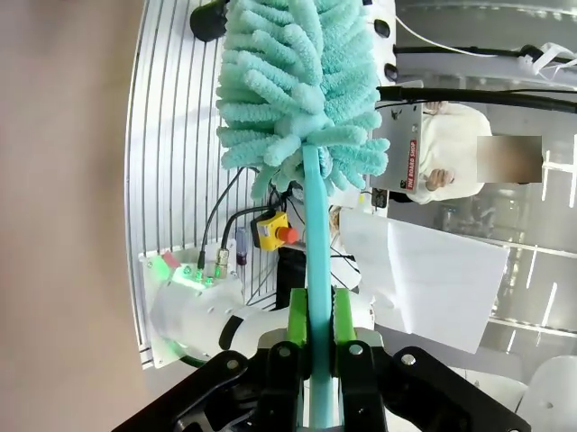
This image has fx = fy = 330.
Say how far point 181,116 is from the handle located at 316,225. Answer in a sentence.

The estimated distance from the handle located at 316,225 to point 181,116 is 0.538 m.

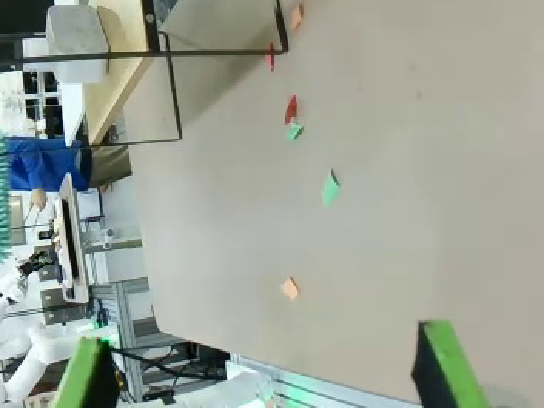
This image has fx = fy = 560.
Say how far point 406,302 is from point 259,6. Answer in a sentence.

The estimated distance from point 259,6 to point 406,302 is 0.394 m.

